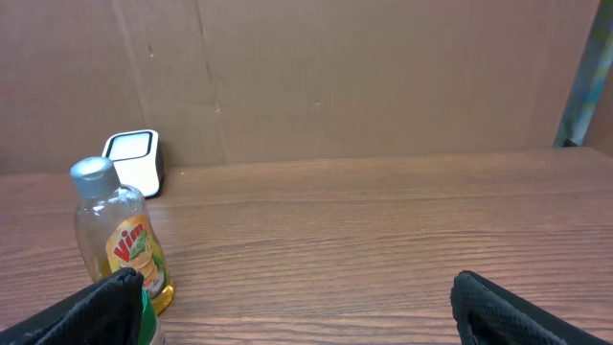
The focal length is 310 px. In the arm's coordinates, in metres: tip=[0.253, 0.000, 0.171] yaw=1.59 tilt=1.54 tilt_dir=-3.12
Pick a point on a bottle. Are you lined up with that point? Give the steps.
Bottle: at (118, 241)
Where the gripper would land, going straight down: below the image
Offset right in the image ≈ -0.165 m
Offset up in the image ≈ 0.138 m
Image right, in the arm's axes = (cos(yaw), sin(yaw)) = (cos(1.59), sin(1.59)) = (-0.019, 1.000)
Image up, in the arm's axes = (-sin(yaw), cos(yaw)) = (-1.000, -0.019)
Move = offset right * image right + offset up * image up = -0.165 * (-0.019, 1.000) + 0.138 * (-1.000, -0.019) = (-0.135, -0.168) m
New position = tip + move = (0.253, 0.000) + (-0.135, -0.168) = (0.118, -0.168) m
Distance to move = sqrt((-0.135)^2 + (-0.168)^2) = 0.216 m
Lined up (within 0.02 m)? 0.216 >= 0.02, so no
